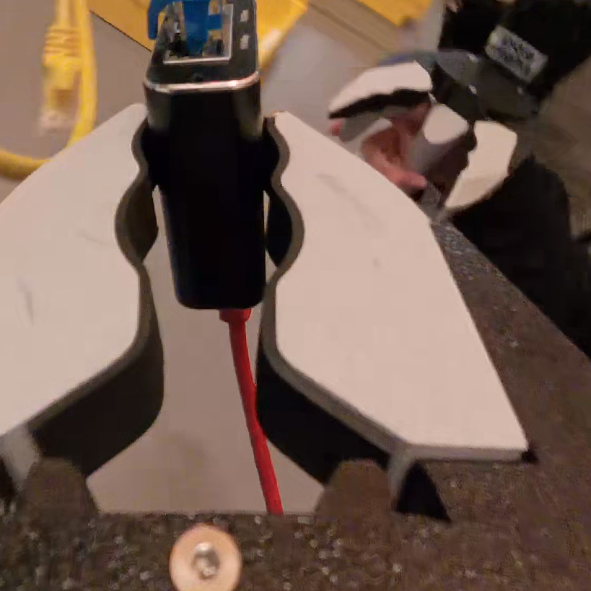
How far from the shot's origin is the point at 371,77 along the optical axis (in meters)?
0.370

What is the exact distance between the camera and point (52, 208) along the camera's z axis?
0.090 metres

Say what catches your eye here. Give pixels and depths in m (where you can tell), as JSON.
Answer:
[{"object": "thin red lead", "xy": [255, 431]}, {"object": "switch", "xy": [206, 193], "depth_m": 0.117}]

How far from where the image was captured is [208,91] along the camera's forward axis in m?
0.100

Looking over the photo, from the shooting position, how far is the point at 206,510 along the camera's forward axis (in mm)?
418

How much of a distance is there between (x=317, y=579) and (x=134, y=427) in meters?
0.034

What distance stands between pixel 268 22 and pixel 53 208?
2.320ft

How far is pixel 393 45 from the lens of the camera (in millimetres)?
871

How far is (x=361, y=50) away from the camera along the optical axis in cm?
81.1

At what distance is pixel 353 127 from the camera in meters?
0.402

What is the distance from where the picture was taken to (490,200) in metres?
0.527

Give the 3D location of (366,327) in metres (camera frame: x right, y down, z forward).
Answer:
(0.009, 0.003, 0.080)

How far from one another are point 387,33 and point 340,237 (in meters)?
0.897

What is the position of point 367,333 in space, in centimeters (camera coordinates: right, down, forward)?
(0.9, 0.3, 7.9)
